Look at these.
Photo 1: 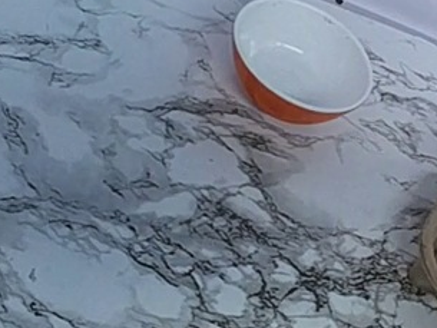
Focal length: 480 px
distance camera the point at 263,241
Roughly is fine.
Estimated at 329 mm.

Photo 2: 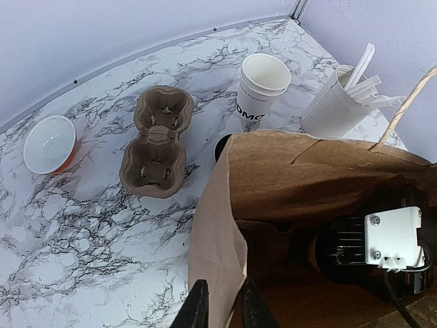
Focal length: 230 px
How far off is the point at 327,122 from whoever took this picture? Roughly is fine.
424 mm.

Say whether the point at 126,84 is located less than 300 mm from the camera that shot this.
no

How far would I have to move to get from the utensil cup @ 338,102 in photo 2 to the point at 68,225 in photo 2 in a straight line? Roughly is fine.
Around 537 mm, point to point.

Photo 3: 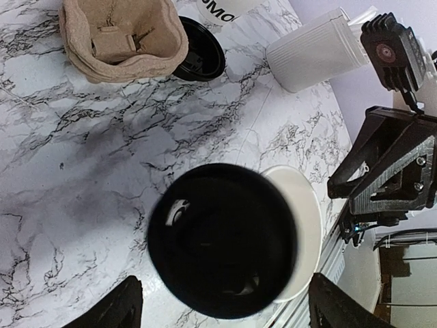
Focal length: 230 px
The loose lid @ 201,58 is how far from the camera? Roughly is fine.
Roughly 260 mm.

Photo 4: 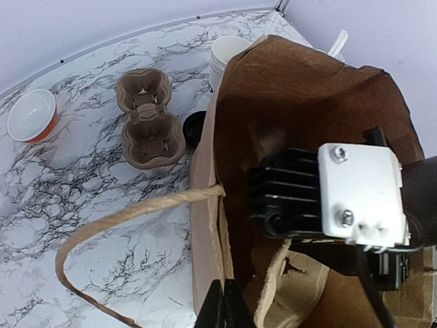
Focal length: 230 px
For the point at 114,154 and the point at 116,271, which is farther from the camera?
The point at 114,154 is further away.

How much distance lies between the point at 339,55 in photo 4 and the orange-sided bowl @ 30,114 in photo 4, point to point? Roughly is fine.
856 mm

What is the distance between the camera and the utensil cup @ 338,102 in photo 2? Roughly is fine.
372 mm or so.

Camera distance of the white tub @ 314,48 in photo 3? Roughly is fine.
The depth is 305 mm.

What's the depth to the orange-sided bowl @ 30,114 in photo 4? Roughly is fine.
Maybe 354 mm.

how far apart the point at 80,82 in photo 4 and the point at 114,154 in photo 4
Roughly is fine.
212 mm or so.

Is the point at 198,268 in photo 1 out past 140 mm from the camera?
yes

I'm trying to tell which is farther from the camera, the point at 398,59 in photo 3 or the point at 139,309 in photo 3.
That would be the point at 398,59 in photo 3.

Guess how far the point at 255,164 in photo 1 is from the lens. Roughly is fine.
The point at 255,164 in photo 1 sits about 359 mm away.

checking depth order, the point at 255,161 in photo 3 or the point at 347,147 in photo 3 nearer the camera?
The point at 255,161 in photo 3 is nearer the lens.

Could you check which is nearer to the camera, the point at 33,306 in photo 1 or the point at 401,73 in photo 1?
Going with the point at 33,306 in photo 1.

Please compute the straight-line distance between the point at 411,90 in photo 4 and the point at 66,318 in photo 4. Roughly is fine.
About 964 mm apart.

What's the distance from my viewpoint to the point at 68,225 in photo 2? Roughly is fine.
Somewhere near 342 mm.

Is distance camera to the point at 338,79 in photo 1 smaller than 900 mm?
yes

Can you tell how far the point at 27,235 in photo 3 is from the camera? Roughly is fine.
Depth: 122 mm.

